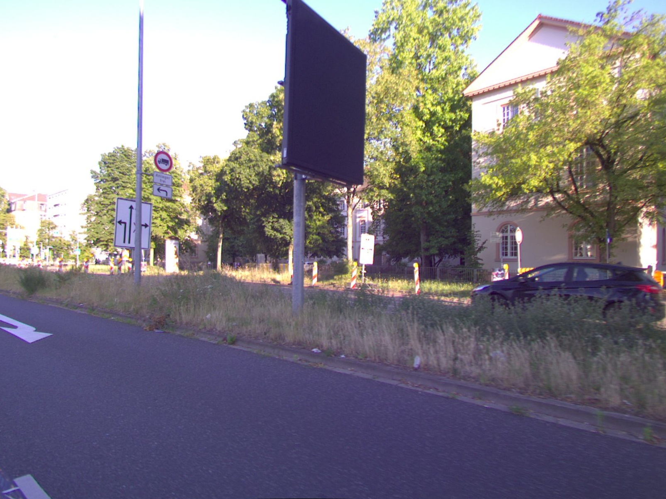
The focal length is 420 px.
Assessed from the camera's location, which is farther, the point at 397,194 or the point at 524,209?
the point at 397,194

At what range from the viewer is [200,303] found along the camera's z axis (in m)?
8.81

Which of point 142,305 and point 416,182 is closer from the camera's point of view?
point 142,305

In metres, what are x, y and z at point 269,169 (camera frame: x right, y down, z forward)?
(-4.10, -4.98, 26.40)

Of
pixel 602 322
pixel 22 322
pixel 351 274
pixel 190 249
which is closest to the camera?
pixel 602 322

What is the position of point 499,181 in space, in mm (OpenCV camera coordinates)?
(7074, -2844, 18215)

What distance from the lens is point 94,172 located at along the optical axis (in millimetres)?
53949

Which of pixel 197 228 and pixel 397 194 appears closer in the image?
pixel 397 194

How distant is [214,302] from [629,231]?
73.8 ft

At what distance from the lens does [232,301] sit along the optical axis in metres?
8.76

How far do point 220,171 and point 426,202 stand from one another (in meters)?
16.3

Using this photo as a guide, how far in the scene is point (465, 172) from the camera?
34993mm

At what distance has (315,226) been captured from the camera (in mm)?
37420

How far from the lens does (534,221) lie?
83.9 feet

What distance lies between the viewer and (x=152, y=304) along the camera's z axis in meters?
8.91

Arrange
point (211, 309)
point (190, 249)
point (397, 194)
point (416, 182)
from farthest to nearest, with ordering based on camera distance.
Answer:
point (190, 249), point (397, 194), point (416, 182), point (211, 309)

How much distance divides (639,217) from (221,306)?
69.8 ft

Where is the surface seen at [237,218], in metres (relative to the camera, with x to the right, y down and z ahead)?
(-8.74, -2.76, 37.22)

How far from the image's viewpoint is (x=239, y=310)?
8064 mm

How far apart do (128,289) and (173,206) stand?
3841cm

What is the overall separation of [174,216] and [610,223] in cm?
4103

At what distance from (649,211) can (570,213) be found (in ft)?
12.3

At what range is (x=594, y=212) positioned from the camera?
2118 cm
